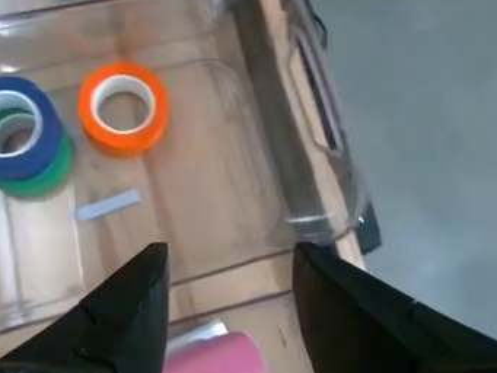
Q1. Estimate the distance between the fingertips and the blue roll at (0, 93). Use a full sentence.
A1. From the fingertips, the distance to the blue roll at (0, 93) comes to 23.2 cm.

Q2. Quick one: fingertip distance to the green roll at (40, 185)? Use a full sentence.
A2. Distance from the claw tips to the green roll at (40, 185) is estimated at 23.8 cm.

Q3. I need the distance from the fingertips to the orange tape roll at (123, 77). Use a full sentence.
A3. Measured from the fingertips, the orange tape roll at (123, 77) is 24.4 cm away.

